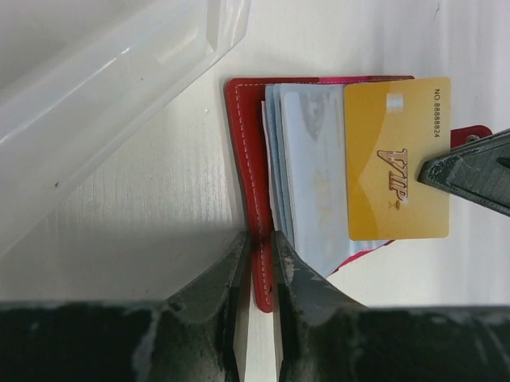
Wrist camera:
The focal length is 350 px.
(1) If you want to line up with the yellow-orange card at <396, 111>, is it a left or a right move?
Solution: Right.
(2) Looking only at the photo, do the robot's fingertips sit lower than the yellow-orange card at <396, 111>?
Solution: Yes.
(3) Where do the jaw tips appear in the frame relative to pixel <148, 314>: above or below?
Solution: Above.
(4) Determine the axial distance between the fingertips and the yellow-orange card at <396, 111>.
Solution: 64 mm.
